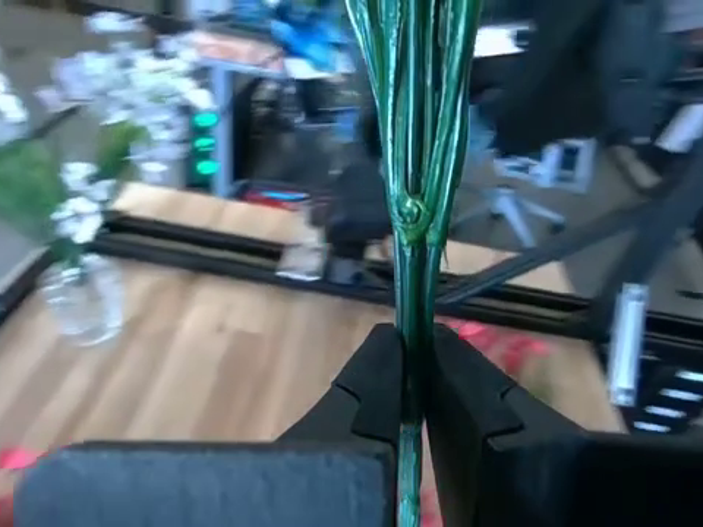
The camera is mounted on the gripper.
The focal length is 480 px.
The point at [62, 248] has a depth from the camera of 0.465 m.
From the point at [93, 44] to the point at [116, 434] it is 0.347 m.
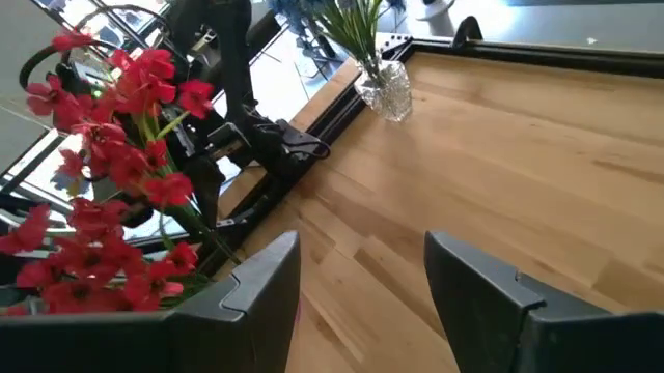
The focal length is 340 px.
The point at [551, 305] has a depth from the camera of 0.061 m.
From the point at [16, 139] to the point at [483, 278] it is 3.342 m.
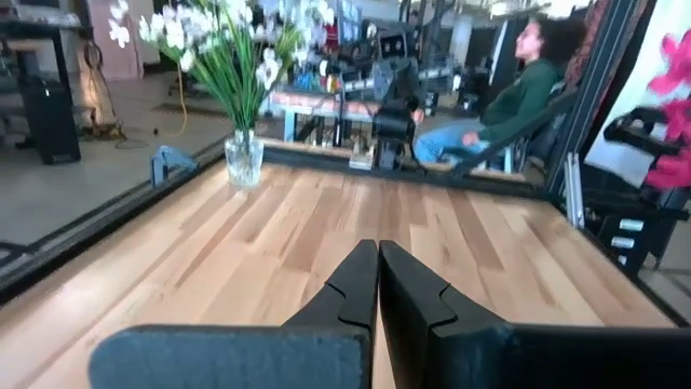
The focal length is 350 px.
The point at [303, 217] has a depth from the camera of 0.577 m.
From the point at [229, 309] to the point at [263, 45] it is 0.402 m.
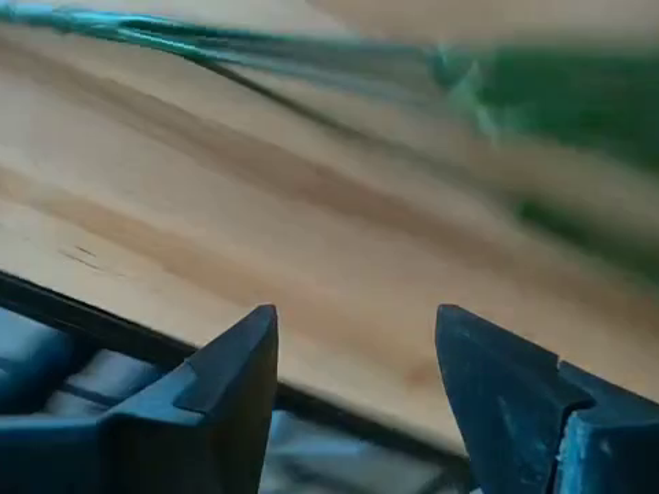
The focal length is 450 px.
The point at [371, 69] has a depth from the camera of 0.115 m.
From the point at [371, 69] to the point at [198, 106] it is 0.050 m.
